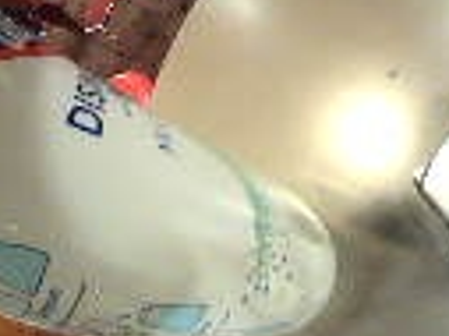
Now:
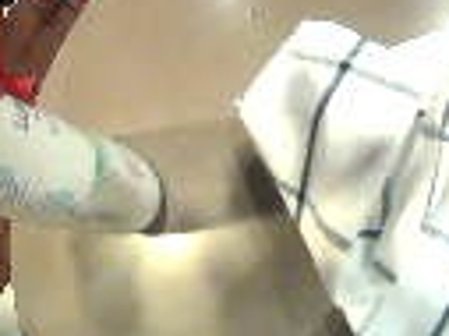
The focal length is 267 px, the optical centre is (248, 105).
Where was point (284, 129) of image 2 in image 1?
out of view
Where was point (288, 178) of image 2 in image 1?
out of view
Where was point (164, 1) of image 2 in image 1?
[274, 58]
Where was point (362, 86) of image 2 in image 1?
out of view
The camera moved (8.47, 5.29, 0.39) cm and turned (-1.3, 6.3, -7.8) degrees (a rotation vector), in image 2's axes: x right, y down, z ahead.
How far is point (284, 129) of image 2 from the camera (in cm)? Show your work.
Match in image 1: out of view, so can't triangulate
Depth by eye ≈ 11.3 cm
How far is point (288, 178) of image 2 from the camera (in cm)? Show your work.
Match in image 1: out of view, so can't triangulate
Depth by eye ≈ 11.0 cm
